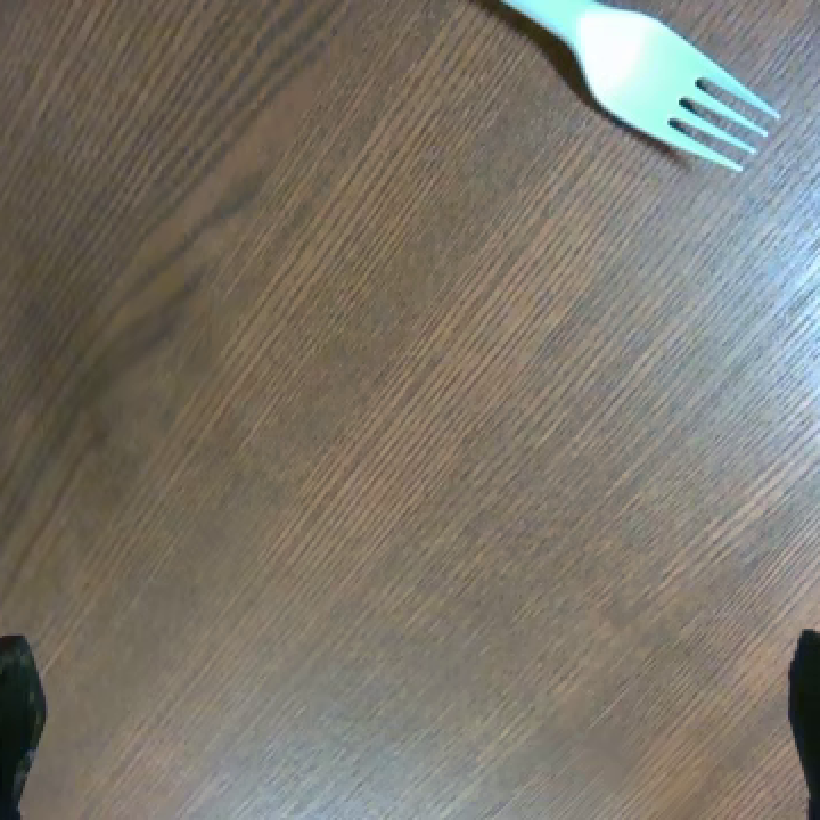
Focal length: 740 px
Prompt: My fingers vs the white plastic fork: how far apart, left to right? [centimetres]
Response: For the white plastic fork: 6.9 cm right.

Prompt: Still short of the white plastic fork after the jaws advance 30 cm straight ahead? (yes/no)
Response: no

